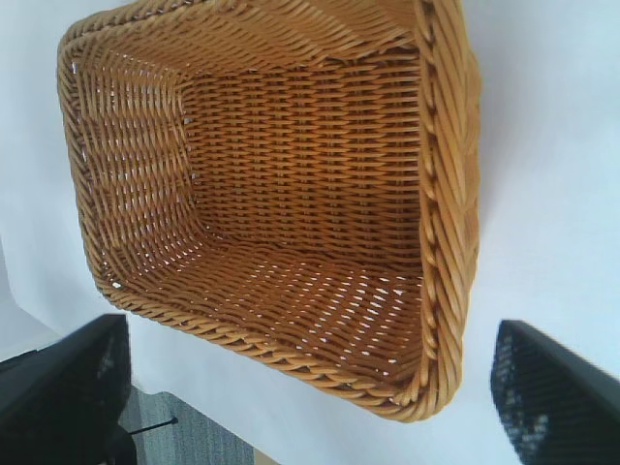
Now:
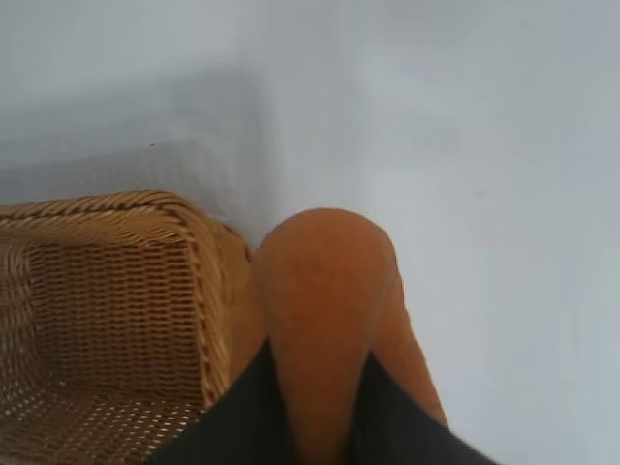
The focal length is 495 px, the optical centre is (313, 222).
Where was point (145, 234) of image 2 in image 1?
[318, 45]
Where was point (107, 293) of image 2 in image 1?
[268, 133]
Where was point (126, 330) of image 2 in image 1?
[290, 180]
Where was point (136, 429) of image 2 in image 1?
[305, 291]
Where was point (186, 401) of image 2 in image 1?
[362, 267]
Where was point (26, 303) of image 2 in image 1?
[181, 147]
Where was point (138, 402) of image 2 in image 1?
[303, 262]
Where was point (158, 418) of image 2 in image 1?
[329, 281]
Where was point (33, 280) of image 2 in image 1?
[187, 120]
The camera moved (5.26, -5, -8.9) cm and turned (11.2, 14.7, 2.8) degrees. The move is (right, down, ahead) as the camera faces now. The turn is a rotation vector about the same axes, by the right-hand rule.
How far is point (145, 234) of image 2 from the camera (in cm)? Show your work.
Match in image 1: (318, 45)
Lens distortion: small
Without the rotation = (318, 45) rotated by (-11.2, -14.7, -2.8) degrees = (185, 148)
Shift in y = 148 − 234 = -86 px
Pixels from centre = 148 − 222 = -74 px
Depth = (focal length × move down − pixels from centre × move ahead) / shift = (495 × (-5) − (-74) × (-8.9)) / (-86) = (-2475 − 658.6) / (-86) = -3133.6 / (-86) = 36.4 cm
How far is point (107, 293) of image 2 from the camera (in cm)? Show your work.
Match in image 1: (268, 133)
Lens distortion: small
Without the rotation = (268, 133) rotated by (-11.2, -14.7, -2.8) degrees = (133, 234)
Shift in y = 234 − 293 = -59 px
Pixels from centre = 234 − 222 = 12 px
Depth = (focal length × move down − pixels from centre × move ahead) / shift = (495 × (-5) − 12 × (-8.9)) / (-59) = (-2475 − (-106.8)) / (-59) = -2368.2 / (-59) = 40.1 cm
